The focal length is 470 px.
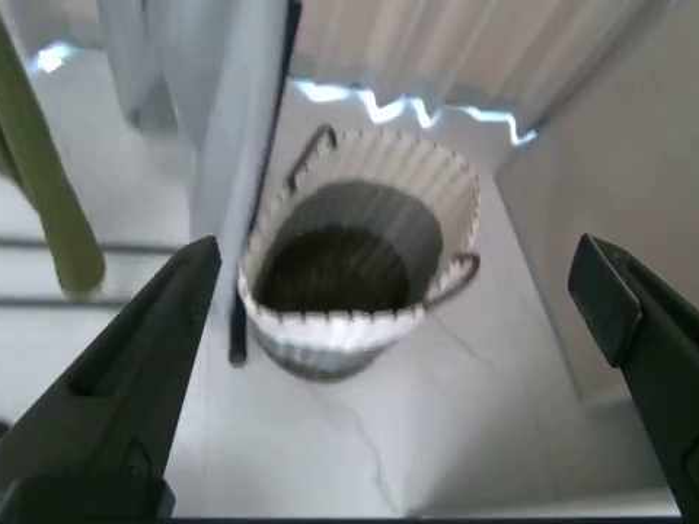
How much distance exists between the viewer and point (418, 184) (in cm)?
102.9

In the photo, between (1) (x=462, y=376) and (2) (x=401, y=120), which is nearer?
(1) (x=462, y=376)

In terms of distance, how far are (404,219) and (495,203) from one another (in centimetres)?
59.9

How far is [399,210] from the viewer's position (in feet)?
3.60

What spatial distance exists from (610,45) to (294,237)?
1151 millimetres

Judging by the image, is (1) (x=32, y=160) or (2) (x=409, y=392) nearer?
(1) (x=32, y=160)

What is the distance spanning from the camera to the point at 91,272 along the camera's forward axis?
2.298ft

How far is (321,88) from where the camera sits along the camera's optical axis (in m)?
1.53

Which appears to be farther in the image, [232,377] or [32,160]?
[232,377]

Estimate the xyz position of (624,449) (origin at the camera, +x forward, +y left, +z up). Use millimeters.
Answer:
(1250, -752, -512)

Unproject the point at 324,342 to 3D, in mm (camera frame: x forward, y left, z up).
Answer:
(777, 41, -132)

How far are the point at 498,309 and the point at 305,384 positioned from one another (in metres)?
0.62

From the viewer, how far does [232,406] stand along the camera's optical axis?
3.396ft

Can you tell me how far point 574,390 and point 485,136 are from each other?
3.020 ft

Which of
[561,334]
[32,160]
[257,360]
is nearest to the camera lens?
[32,160]

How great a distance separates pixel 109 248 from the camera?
111.0 centimetres

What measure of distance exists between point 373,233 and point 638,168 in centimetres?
69.4

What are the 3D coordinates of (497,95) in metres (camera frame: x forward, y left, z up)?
(1.631, -0.522, 0.588)

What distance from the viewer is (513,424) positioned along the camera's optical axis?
1191 millimetres

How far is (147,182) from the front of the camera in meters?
1.22

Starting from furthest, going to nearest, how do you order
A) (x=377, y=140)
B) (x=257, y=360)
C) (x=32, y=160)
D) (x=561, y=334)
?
(x=561, y=334), (x=257, y=360), (x=377, y=140), (x=32, y=160)

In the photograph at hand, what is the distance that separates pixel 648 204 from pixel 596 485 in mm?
725

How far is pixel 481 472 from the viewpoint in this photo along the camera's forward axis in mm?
1106
